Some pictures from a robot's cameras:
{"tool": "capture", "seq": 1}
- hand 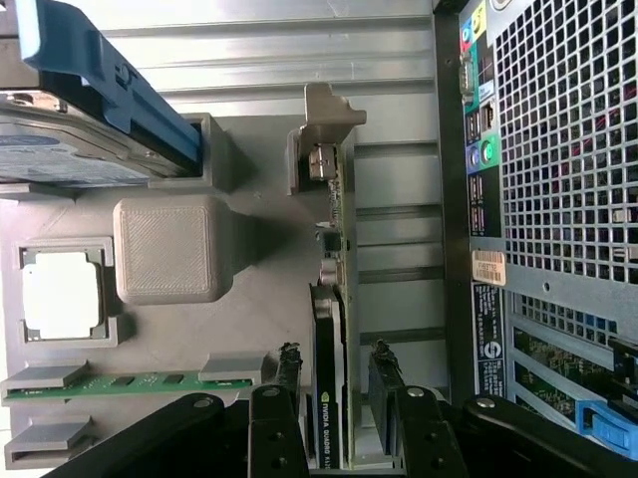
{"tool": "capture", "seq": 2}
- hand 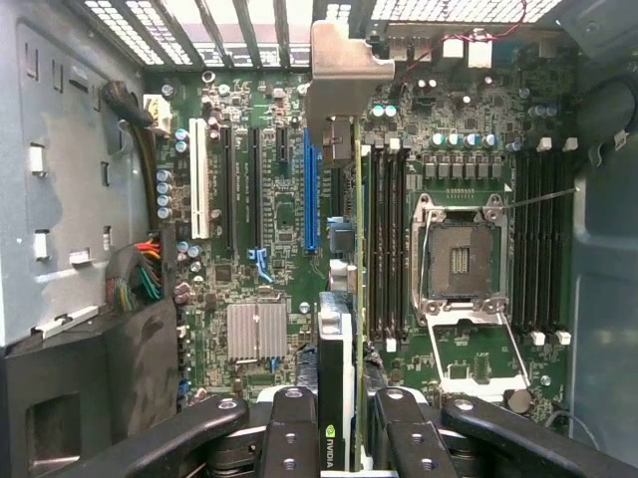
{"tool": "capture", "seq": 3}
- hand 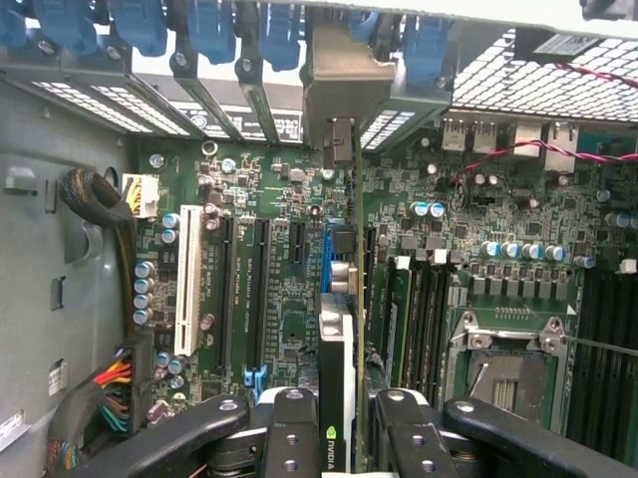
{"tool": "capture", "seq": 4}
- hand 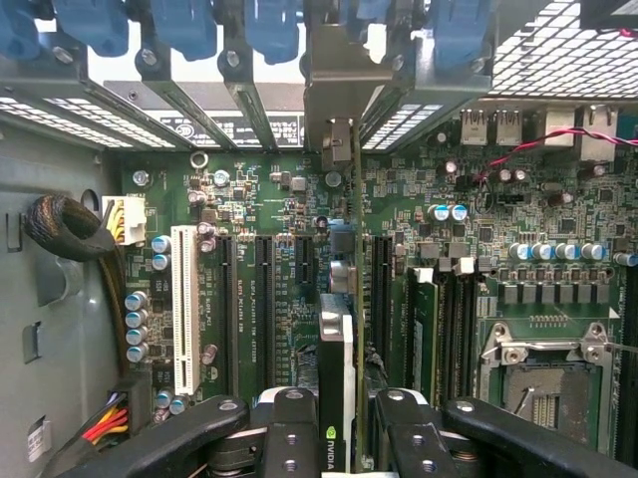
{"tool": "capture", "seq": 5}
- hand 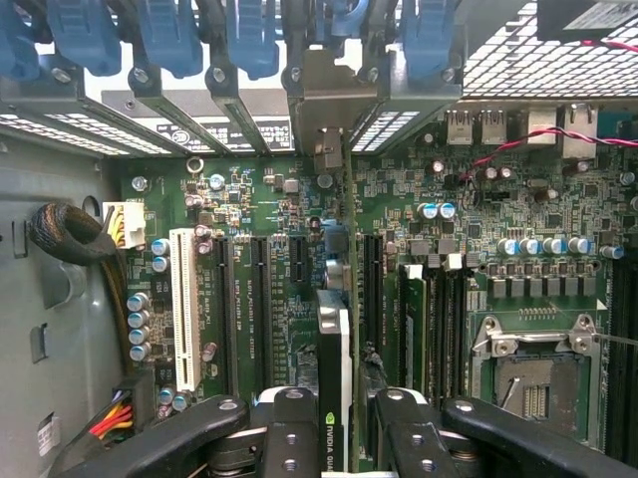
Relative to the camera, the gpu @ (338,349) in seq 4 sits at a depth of 13cm.
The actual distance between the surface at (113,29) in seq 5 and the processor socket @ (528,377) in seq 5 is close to 25cm.
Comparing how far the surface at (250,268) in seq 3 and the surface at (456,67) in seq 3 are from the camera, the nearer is the surface at (456,67) in seq 3.
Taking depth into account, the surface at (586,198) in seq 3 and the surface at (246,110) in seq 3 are 21cm apart.
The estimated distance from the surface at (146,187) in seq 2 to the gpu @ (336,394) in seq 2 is 23cm.
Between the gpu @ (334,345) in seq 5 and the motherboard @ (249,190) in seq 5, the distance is 11cm.
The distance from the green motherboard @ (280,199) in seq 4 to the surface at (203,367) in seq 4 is 10cm.
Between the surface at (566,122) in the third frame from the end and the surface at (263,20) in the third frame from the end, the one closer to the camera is the surface at (263,20) in the third frame from the end.
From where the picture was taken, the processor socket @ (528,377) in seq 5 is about 22cm away.
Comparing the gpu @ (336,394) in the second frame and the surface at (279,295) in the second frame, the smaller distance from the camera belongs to the gpu @ (336,394) in the second frame.
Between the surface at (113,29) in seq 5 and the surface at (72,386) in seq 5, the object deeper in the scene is the surface at (72,386) in seq 5.
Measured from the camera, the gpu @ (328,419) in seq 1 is 17cm away.
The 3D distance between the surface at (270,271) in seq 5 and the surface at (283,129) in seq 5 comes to 8cm.
